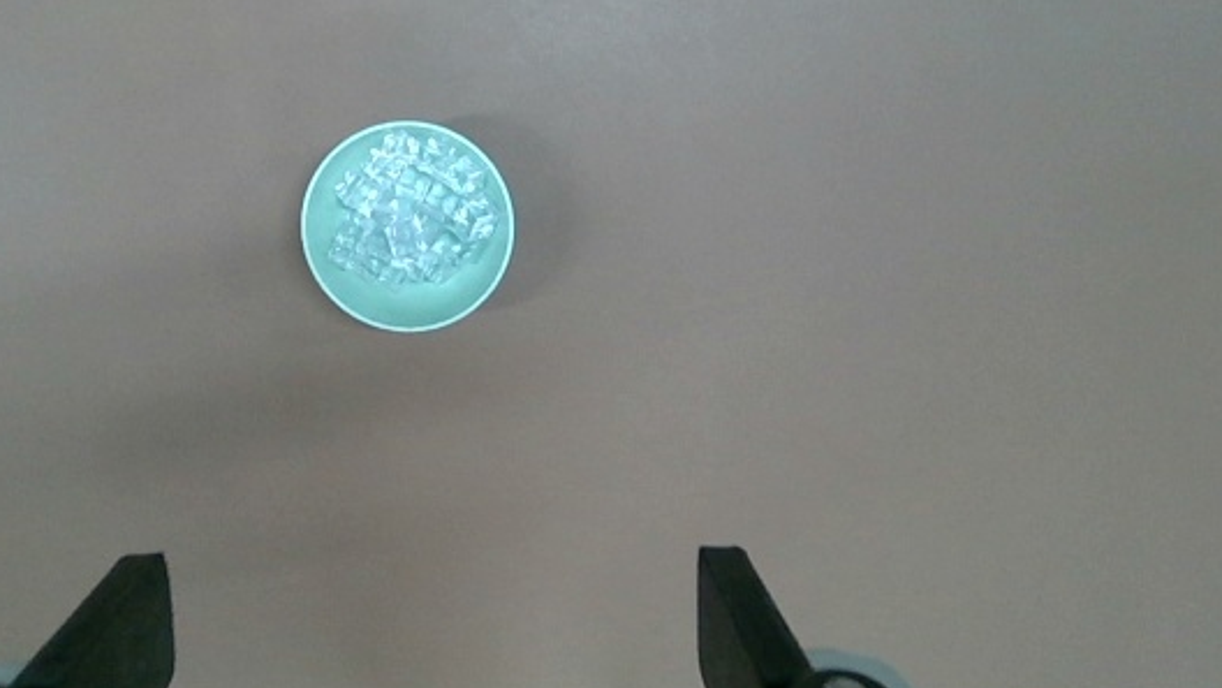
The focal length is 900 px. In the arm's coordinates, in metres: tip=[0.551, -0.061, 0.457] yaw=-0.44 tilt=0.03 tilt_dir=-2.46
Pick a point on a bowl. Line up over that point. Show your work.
Bowl: at (420, 306)
Going straight down, the gripper lands at: (480, 234)
Gap right in the picture: about -0.041 m
Gap up in the picture: about -0.047 m
Picture right, in the arm's axes = (cos(yaw), sin(yaw)) = (cos(-0.44), sin(-0.44)) = (0.905, -0.426)
Picture up, in the arm's axes = (-sin(yaw), cos(yaw)) = (0.426, 0.905)
Move = gap right * picture right + gap up * picture up = -0.041 * (0.905, -0.426) + (-0.047) * (0.426, 0.905) = (-0.057, -0.025) m
New position = tip + move = (0.551, -0.061) + (-0.057, -0.025) = (0.494, -0.086) m
Distance to move = sqrt((-0.057)^2 + (-0.025)^2) = 0.062 m
Lined up to begin with (within 0.02 m)? 0.062 >= 0.02, so no
